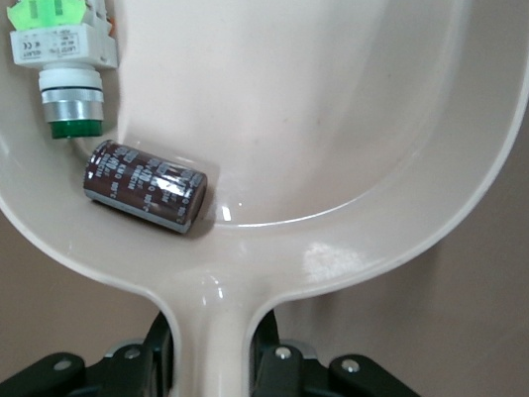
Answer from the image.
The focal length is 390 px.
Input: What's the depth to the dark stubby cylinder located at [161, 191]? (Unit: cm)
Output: 18.5 centimetres.
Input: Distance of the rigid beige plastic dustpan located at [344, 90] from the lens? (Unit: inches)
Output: 7.4 inches.
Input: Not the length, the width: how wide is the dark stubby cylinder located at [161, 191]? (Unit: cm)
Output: 3.1 centimetres.
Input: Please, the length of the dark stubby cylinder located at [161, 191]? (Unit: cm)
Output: 5.9 centimetres.
